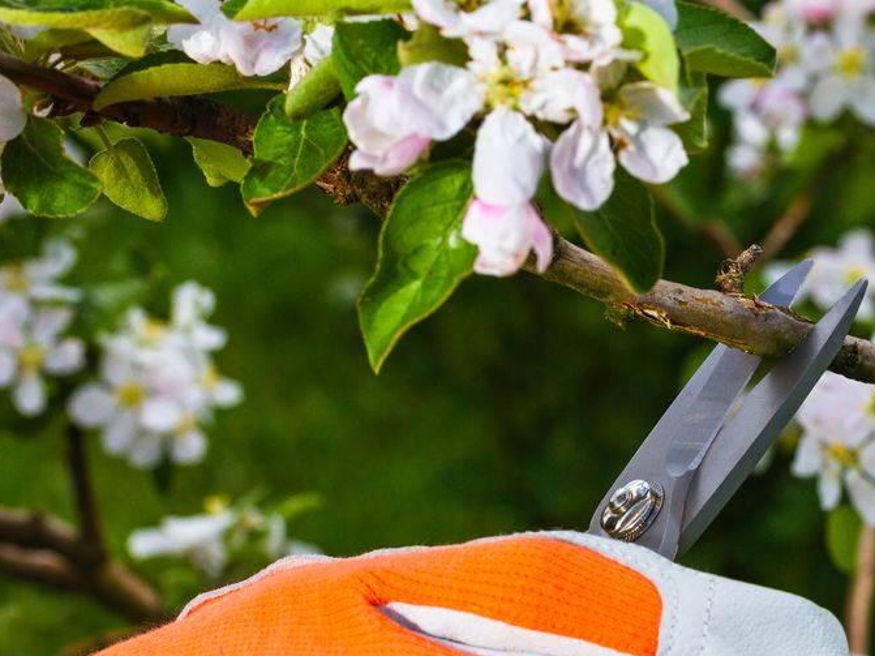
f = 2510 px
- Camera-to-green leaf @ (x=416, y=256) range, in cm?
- ~45.6 cm
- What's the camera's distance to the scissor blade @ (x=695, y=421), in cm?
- ~54.2 cm
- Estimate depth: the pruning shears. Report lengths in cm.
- ~53.5 cm
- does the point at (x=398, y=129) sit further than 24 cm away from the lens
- yes
